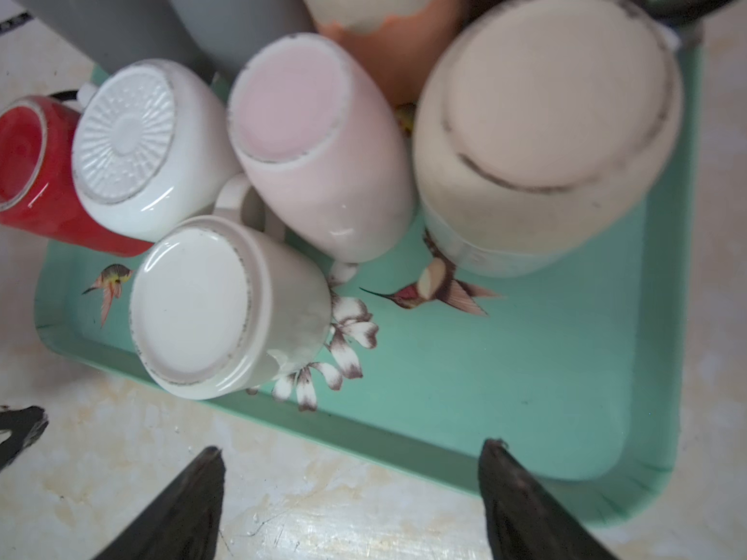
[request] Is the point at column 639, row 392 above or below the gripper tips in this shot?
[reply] Above.
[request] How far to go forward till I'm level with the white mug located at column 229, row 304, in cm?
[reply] 6
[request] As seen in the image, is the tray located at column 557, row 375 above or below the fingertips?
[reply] Above.
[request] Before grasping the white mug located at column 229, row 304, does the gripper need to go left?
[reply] Yes.
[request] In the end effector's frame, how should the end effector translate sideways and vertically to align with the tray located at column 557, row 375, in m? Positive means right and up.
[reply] 0.11, -0.04
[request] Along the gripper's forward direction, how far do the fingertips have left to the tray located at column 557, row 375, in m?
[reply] 0.08
